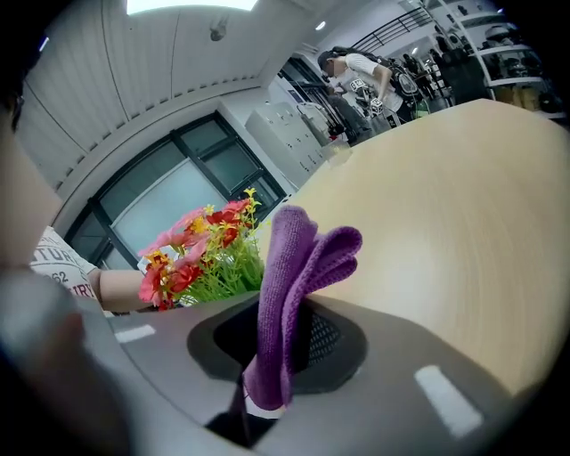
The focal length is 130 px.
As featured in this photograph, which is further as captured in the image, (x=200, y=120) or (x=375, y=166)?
(x=200, y=120)

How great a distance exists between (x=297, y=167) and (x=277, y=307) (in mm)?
2313

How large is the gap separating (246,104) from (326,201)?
9.987 feet

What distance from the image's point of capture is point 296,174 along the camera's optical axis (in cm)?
223.5

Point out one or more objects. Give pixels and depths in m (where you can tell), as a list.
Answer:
- light wooden table (462, 206)
- folded purple cloth (298, 259): 0.070 m

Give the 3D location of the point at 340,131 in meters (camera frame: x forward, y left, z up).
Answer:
(3.183, -1.647, 2.662)

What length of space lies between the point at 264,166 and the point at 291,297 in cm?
281.6

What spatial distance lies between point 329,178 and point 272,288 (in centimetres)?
59.9

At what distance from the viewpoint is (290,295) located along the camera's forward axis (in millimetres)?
67

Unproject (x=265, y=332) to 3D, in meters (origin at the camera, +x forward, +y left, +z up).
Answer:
(0.065, 0.009, -0.061)

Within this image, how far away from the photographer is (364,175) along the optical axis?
375 millimetres

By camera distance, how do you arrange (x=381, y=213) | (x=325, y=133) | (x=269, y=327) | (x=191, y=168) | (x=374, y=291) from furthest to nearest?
(x=325, y=133), (x=191, y=168), (x=381, y=213), (x=374, y=291), (x=269, y=327)

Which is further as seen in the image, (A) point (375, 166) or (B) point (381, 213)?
(A) point (375, 166)

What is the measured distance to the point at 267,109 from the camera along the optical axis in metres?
1.821

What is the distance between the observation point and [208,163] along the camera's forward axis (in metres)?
2.077

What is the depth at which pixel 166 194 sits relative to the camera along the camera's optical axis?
68.25 inches

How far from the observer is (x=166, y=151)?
5.782ft

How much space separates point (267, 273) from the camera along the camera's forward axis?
0.070 m
